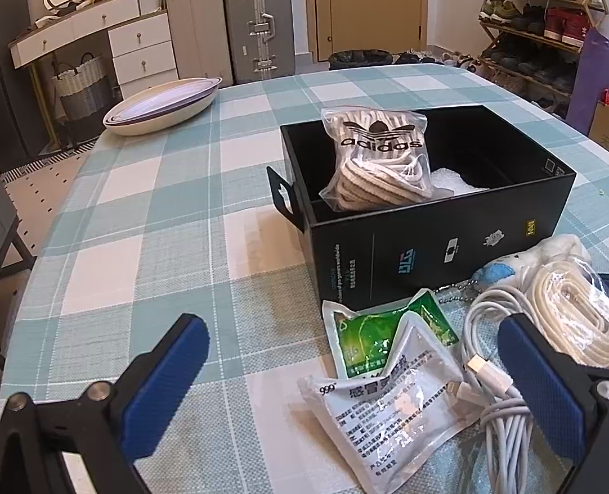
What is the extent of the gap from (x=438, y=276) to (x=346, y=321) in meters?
0.07

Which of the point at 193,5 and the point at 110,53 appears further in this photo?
the point at 110,53

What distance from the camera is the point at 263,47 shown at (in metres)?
1.60

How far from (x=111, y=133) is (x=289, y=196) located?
1.400ft

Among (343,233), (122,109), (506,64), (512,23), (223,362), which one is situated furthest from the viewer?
(506,64)

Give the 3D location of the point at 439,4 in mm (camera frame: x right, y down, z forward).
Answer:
(952, -1802, 1952)

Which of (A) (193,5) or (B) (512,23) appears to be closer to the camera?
(B) (512,23)

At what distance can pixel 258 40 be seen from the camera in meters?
1.58

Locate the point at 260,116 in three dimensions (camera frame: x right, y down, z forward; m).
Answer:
(-0.064, -0.177, 0.447)

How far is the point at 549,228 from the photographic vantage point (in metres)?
0.20

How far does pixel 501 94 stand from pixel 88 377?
2.133ft

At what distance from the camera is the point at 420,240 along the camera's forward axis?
0.18 metres

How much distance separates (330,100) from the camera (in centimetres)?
47.1

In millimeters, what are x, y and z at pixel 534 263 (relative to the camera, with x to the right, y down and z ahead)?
(142, 14, 181)

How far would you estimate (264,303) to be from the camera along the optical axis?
221mm

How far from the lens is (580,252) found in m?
0.18

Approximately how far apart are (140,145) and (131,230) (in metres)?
0.20

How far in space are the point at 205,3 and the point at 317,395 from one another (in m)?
1.86

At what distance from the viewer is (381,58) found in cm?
119.6

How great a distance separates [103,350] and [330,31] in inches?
97.06

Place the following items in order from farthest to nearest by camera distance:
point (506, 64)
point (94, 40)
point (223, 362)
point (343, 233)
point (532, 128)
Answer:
point (94, 40)
point (506, 64)
point (532, 128)
point (223, 362)
point (343, 233)

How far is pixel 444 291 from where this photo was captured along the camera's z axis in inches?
8.21

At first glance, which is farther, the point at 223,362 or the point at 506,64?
the point at 506,64
